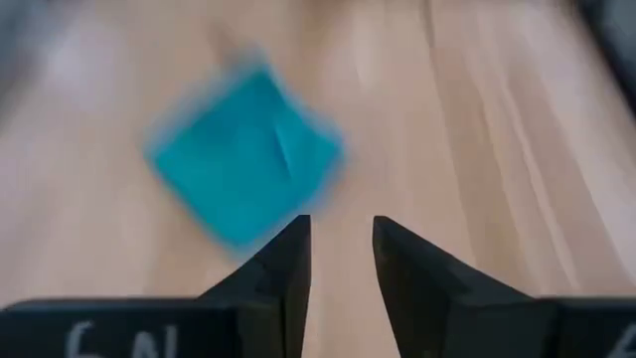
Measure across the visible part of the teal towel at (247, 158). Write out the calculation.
True size ≈ 13.9 cm
Edges: (190, 209), (302, 110)
Size in pixels = √((302 - 190)² + (209 - 110)²) = 149 px
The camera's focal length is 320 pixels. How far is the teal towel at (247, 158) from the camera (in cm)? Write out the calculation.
Depth = focal length · true size / size in pixels = 320 · 13.9 / 149 = 29.9 cm
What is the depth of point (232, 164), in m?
0.292
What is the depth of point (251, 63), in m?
0.337
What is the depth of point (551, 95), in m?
0.360
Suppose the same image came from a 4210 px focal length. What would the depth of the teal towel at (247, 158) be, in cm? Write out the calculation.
Depth = focal length · true size / size in pixels = 4210 · 13.9 / 149 = 392.7 cm
